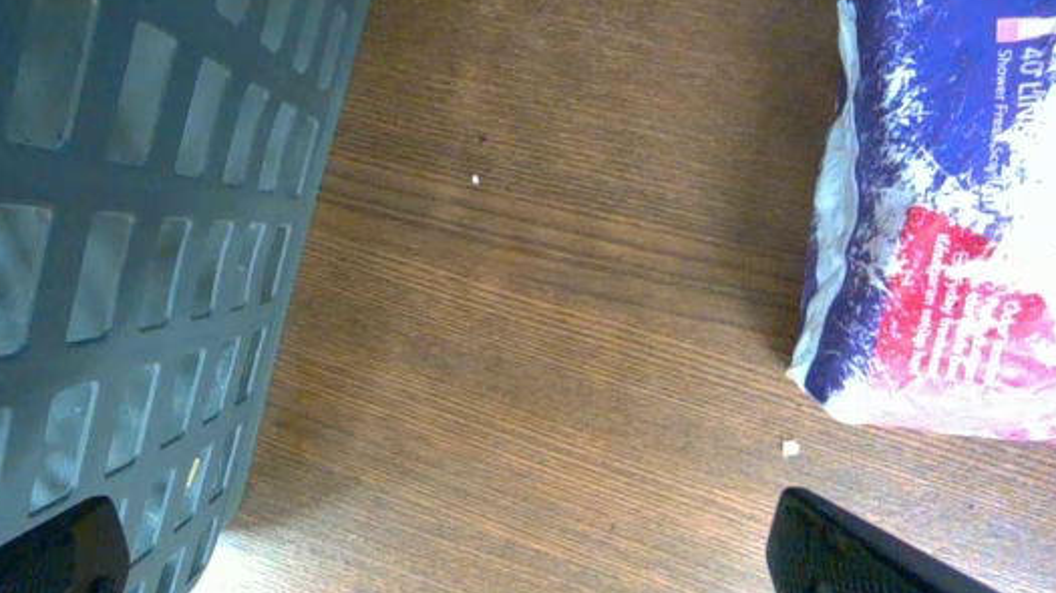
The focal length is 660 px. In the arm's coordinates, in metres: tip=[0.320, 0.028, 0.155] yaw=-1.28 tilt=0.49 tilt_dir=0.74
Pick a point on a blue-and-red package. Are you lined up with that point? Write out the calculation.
Blue-and-red package: at (944, 348)
Where the gripper would land: (546, 378)
Offset right in the picture ~ 0.111 m
Offset up in the picture ~ 0.020 m
Picture right, in the arm's axes = (cos(yaw), sin(yaw)) = (cos(-1.28), sin(-1.28)) = (0.287, -0.958)
Picture up, in the arm's axes = (-sin(yaw), cos(yaw)) = (0.958, 0.287)
Move = offset right * picture right + offset up * picture up = 0.111 * (0.287, -0.958) + 0.020 * (0.958, 0.287) = (0.051, -0.101) m
Target = tip + move = (0.320, 0.028) + (0.051, -0.101) = (0.371, -0.073) m
Distance to move = sqrt(0.051**2 + (-0.101)**2) = 0.113 m
Lined up (within 0.02 m)? 0.113 >= 0.02, so no
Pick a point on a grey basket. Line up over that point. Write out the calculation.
Grey basket: at (77, 87)
Where the gripper would land: (546, 378)
Offset right in the picture ~ -0.067 m
Offset up in the picture ~ 0.069 m
Picture right, in the arm's axes = (cos(yaw), sin(yaw)) = (cos(-1.28), sin(-1.28)) = (0.287, -0.958)
Picture up, in the arm's axes = (-sin(yaw), cos(yaw)) = (0.958, 0.287)
Move = offset right * picture right + offset up * picture up = -0.067 * (0.287, -0.958) + 0.069 * (0.958, 0.287) = (0.047, 0.084) m
Target = tip + move = (0.320, 0.028) + (0.047, 0.084) = (0.367, 0.112) m
Distance to move = sqrt(0.047**2 + 0.084**2) = 0.096 m
Already lined up (within 0.02 m)? 0.096 >= 0.02, so no
